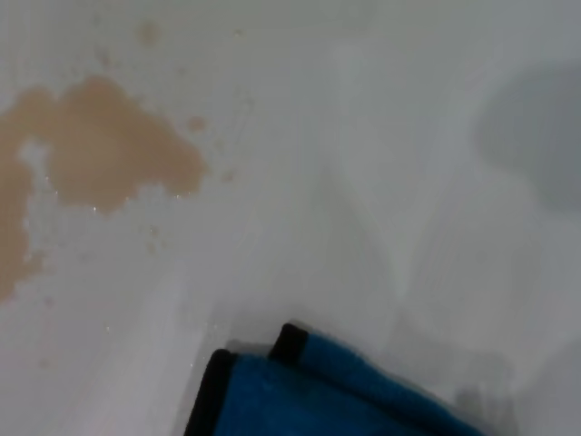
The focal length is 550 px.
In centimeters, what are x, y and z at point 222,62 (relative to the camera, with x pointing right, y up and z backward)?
(-2.9, 6.1, -21.4)

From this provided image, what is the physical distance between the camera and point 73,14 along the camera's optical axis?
0.711 ft

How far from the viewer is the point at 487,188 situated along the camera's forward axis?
208mm

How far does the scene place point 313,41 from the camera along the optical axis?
21.3cm

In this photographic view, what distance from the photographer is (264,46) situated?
0.214 meters

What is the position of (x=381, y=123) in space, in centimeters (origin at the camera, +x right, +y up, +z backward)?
(3.3, 3.7, -21.1)

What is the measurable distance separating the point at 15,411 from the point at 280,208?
12.5cm

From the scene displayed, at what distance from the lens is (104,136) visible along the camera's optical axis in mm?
213

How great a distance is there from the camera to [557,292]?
0.674ft

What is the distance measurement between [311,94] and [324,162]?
1.06 inches

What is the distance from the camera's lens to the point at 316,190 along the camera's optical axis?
0.210 metres

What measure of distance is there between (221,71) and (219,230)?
0.062 m

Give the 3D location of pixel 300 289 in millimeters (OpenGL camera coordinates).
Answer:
(2, -27, -208)

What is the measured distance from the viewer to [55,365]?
209mm

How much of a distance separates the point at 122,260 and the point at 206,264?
0.106 ft

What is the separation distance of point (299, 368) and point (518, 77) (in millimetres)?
137

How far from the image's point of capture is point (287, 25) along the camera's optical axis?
214 millimetres

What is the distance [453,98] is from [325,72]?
5.0 cm
